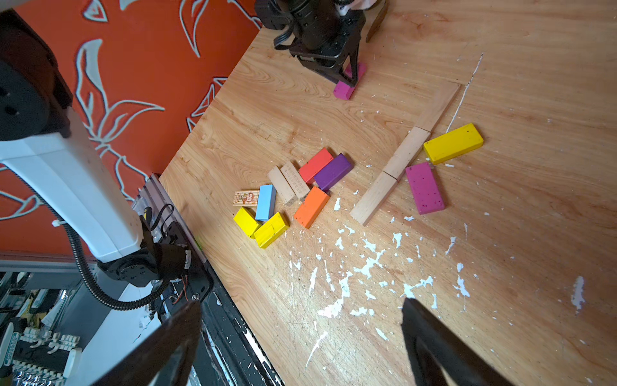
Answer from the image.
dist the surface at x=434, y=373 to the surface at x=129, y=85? 678 mm
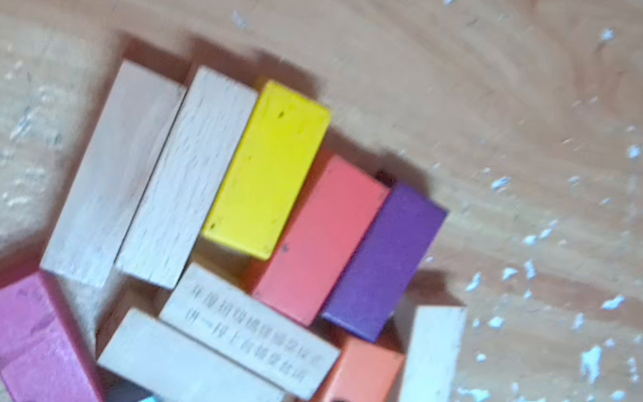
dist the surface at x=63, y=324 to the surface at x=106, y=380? 37 mm
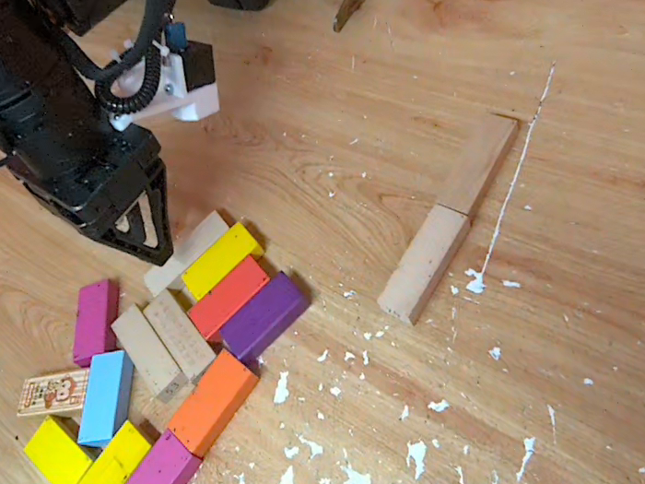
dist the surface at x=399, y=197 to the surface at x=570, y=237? 117 mm
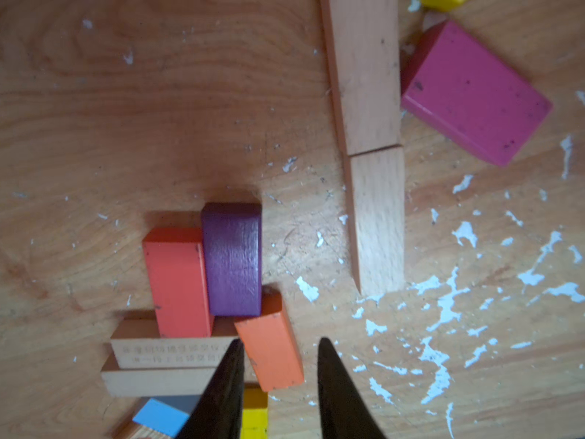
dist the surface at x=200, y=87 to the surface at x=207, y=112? 10 mm
